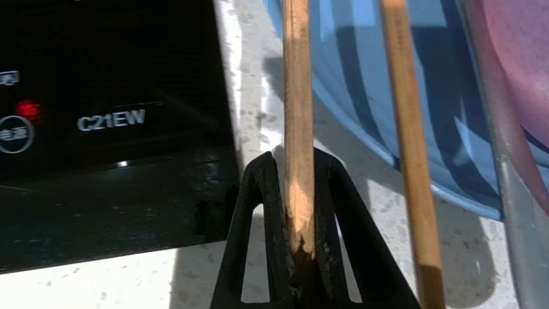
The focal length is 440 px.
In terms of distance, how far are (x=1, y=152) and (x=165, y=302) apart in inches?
2.91

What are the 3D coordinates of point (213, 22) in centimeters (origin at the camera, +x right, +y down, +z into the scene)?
(-2.2, -4.5, 15.4)

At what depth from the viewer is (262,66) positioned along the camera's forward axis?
16.1 centimetres

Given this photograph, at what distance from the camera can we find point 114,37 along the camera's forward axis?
15.0 centimetres

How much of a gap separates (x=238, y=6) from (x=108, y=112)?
0.202 ft

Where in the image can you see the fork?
[508, 162]

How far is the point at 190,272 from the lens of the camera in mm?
146

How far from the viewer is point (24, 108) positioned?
0.469 feet

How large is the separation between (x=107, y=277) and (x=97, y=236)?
0.02 metres

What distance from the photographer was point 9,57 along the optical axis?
146 mm

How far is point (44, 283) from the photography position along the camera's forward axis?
14.3 centimetres

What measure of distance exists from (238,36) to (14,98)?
0.08 meters

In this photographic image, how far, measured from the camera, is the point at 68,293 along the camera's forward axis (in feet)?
0.47

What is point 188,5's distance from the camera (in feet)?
0.51

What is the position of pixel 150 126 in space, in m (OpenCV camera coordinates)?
(-0.042, -0.009, 0.145)
